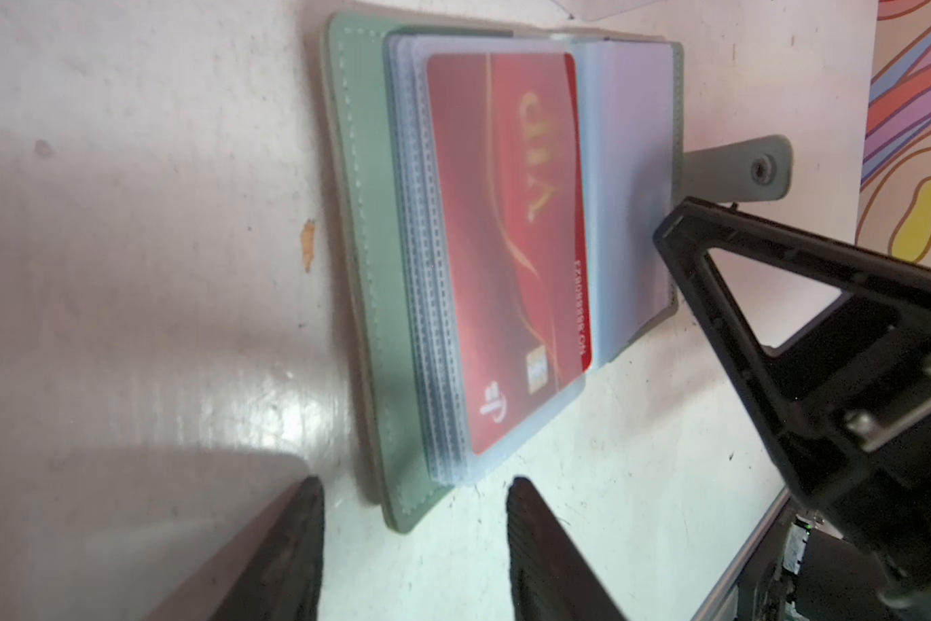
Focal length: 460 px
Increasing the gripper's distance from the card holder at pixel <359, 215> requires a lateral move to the right.
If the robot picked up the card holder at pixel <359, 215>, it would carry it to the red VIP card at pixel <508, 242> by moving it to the right in the frame.
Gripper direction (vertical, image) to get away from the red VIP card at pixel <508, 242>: down.
